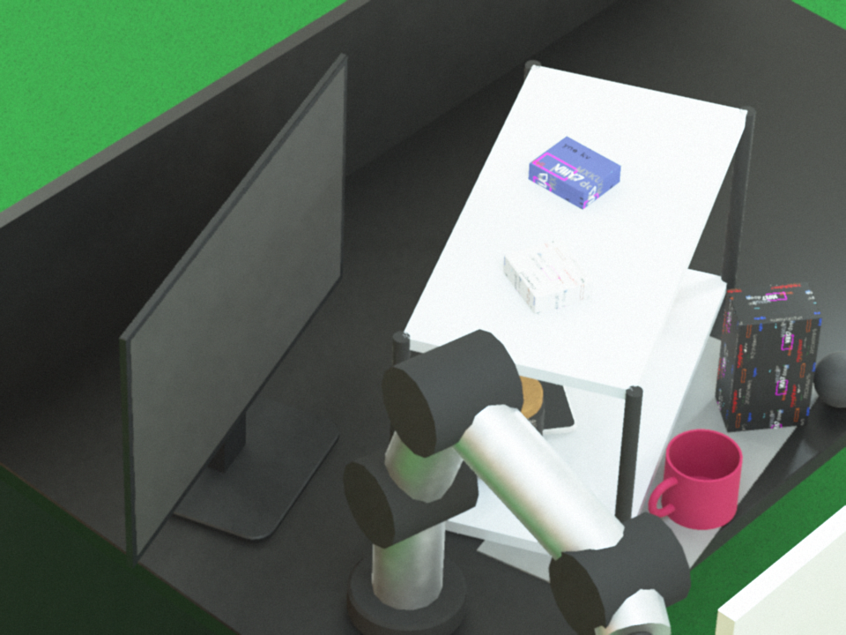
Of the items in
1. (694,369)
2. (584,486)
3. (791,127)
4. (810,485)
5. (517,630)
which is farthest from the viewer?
(810,485)

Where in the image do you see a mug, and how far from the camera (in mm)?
(699, 480), 4110 mm

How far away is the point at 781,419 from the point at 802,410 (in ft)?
0.09

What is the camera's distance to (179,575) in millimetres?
4082

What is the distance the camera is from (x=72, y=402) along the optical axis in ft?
14.07

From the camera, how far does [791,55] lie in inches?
190.56

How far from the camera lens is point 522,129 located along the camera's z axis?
4.26 m

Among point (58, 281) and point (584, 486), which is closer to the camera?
point (584, 486)

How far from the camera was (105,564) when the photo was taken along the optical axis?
15.182 feet

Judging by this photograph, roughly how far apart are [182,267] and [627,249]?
1.789 feet

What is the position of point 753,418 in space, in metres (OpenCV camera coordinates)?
(0.387, 0.118, 4.273)

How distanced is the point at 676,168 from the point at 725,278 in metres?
0.29

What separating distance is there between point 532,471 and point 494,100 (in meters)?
1.10

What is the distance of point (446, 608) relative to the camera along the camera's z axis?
4008mm

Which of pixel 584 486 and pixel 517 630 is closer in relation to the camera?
pixel 584 486

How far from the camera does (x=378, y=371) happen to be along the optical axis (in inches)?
171.13

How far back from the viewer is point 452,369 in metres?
3.72

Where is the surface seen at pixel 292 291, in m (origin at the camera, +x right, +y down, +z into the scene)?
(-0.150, -0.030, 4.193)
